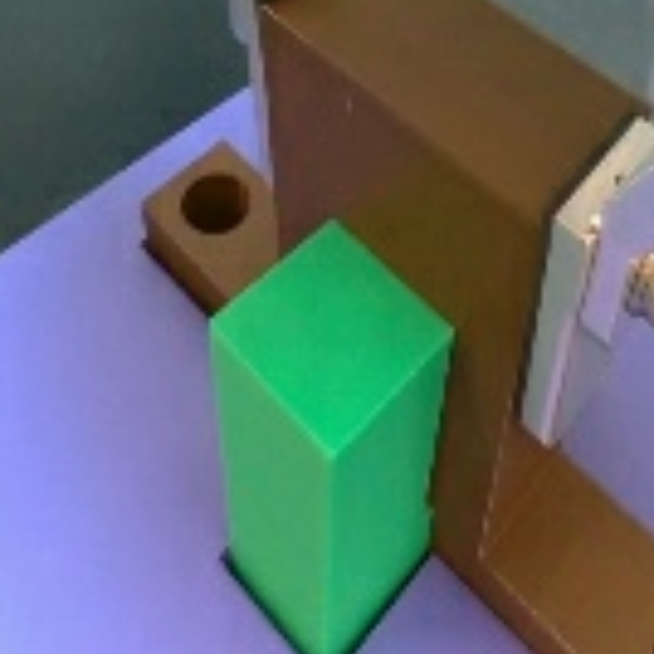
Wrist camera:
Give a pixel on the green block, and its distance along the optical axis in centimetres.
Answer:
(339, 456), 11.9 cm
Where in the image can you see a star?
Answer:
There isn't a star in this view.
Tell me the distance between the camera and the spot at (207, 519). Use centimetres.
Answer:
roughly 17.4 cm
